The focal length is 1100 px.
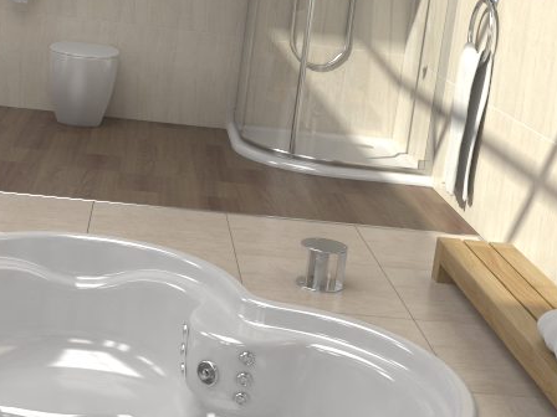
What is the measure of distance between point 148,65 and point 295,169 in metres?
1.15

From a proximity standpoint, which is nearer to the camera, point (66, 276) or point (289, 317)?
point (289, 317)

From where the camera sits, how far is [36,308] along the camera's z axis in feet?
11.8

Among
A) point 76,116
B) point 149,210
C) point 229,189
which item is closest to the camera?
point 149,210

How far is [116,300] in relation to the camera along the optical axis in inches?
143

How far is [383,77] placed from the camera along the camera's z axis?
4.99 metres

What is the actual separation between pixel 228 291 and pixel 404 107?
196cm

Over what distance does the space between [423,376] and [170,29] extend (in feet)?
10.4

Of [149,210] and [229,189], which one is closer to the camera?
[149,210]

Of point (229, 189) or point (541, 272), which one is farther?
point (229, 189)

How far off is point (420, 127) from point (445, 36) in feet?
1.42

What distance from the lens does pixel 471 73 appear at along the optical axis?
440cm

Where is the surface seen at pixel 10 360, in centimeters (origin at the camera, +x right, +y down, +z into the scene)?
(-85, 48, 356)

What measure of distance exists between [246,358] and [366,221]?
136cm

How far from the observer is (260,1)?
5184 mm

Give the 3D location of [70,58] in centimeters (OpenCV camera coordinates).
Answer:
(-99, -71, 517)

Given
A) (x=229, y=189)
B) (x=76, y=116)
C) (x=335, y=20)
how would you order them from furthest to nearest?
(x=76, y=116), (x=335, y=20), (x=229, y=189)

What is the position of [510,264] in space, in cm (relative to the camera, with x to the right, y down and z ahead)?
(74, 18, 354)

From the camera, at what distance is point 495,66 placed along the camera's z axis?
4341 mm

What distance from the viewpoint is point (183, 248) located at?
3.72 m

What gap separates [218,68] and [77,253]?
2322 mm

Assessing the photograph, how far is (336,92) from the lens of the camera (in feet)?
16.4

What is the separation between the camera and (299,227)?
415cm
